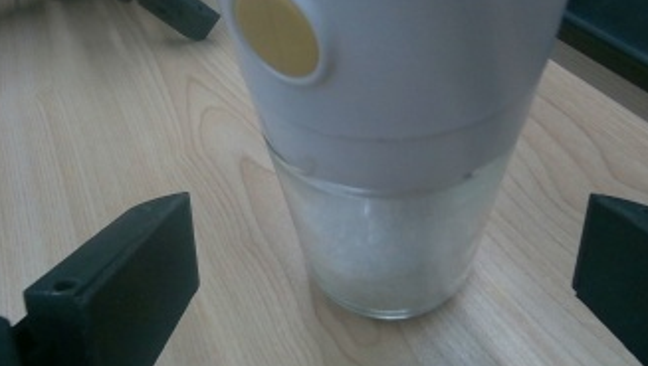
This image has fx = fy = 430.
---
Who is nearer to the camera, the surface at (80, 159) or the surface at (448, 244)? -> the surface at (448, 244)
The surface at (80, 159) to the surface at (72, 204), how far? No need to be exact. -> 2 centimetres
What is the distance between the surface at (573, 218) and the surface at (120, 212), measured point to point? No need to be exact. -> 15 centimetres
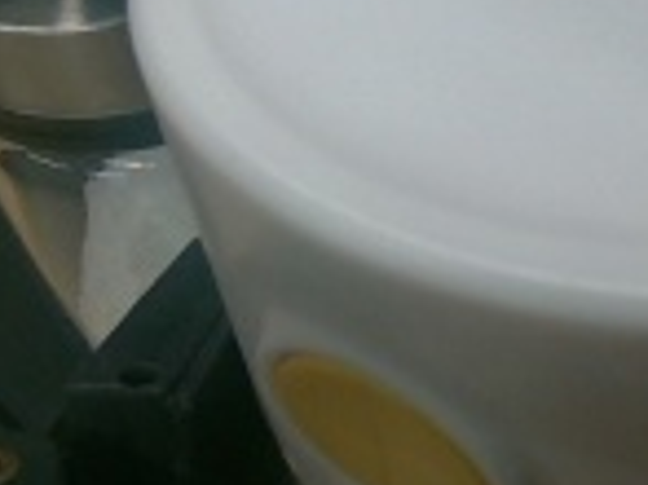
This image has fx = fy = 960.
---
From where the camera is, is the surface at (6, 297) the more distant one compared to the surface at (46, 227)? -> yes
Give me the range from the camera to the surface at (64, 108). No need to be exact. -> 12 centimetres
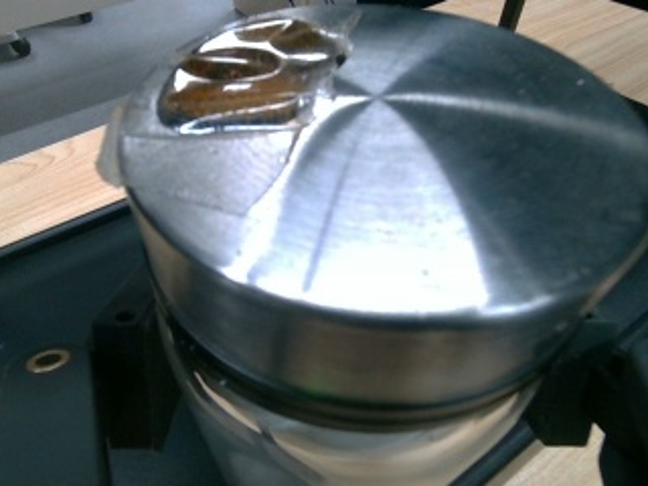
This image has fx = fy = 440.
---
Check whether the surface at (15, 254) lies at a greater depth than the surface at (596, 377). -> yes
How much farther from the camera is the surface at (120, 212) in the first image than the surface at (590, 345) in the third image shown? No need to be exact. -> 8 centimetres
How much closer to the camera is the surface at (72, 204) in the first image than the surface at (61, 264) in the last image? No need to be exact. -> 4 centimetres
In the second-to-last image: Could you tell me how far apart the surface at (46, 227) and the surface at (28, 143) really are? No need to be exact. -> 1 centimetre
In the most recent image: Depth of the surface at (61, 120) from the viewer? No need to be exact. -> 134 centimetres
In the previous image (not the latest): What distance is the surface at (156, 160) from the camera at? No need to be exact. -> 12 centimetres
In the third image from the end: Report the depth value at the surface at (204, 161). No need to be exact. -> 16 centimetres
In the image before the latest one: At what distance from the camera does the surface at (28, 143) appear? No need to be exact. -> 12 centimetres
